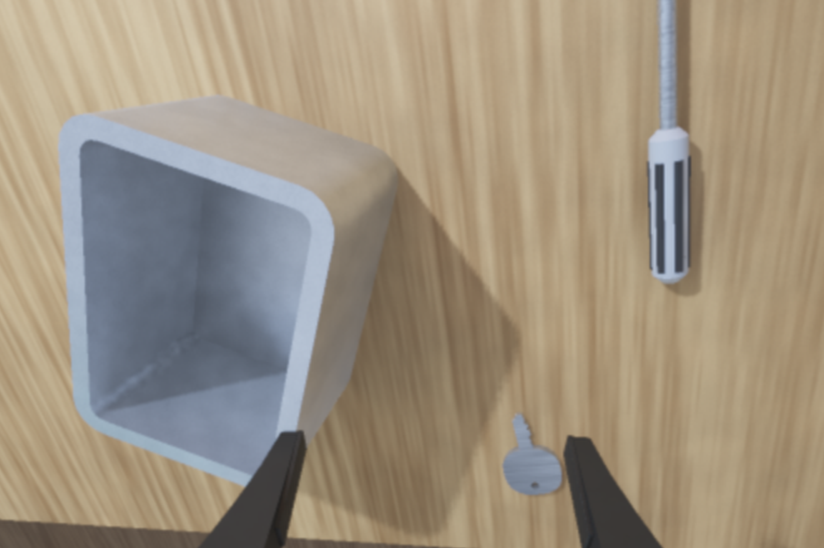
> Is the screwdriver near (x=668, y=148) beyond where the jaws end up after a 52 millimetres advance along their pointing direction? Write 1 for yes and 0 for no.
1
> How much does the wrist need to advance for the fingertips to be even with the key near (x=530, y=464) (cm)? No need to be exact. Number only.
8
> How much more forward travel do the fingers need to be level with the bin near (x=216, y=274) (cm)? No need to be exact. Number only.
13
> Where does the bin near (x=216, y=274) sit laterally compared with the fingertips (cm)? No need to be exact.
10 left
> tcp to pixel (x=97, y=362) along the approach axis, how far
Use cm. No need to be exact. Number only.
6
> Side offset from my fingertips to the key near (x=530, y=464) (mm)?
47 right
